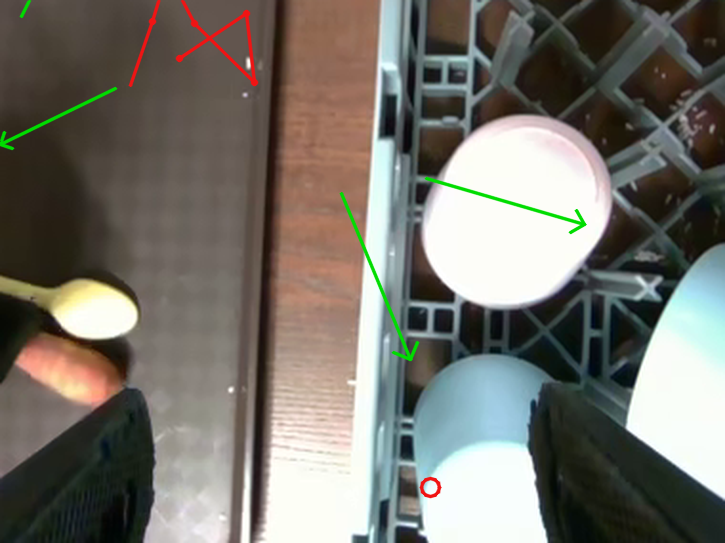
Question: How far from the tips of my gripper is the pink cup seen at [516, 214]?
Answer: 13.6 centimetres

